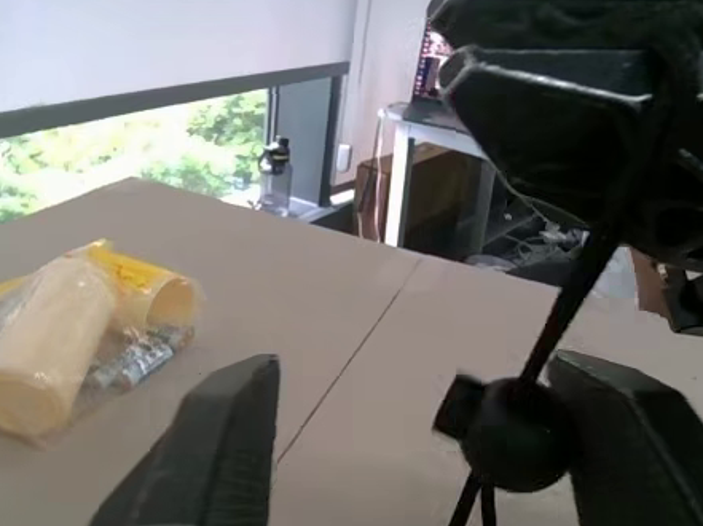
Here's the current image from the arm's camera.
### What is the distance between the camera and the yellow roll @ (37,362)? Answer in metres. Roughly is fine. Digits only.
0.35

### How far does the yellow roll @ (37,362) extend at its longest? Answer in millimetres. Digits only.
124

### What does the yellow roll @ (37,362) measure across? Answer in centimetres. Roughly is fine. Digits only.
5

